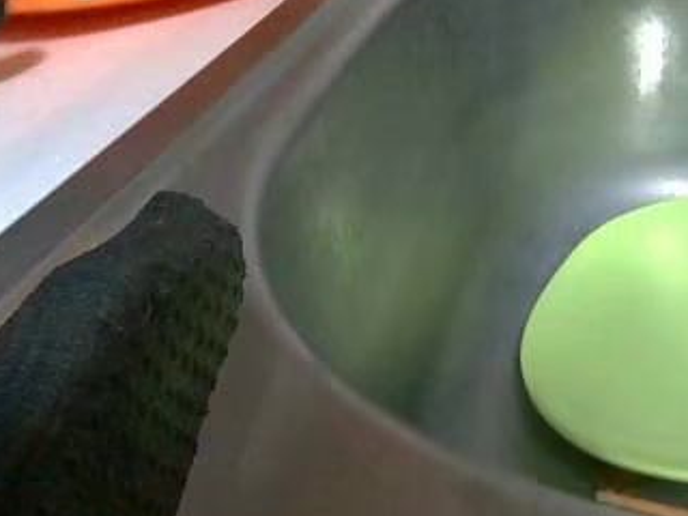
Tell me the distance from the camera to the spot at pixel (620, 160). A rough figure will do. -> Around 40 centimetres.
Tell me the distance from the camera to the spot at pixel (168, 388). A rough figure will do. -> Around 8 centimetres.
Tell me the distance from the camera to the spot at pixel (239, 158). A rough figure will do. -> Around 21 centimetres.
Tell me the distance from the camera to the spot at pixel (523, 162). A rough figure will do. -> Around 38 centimetres.
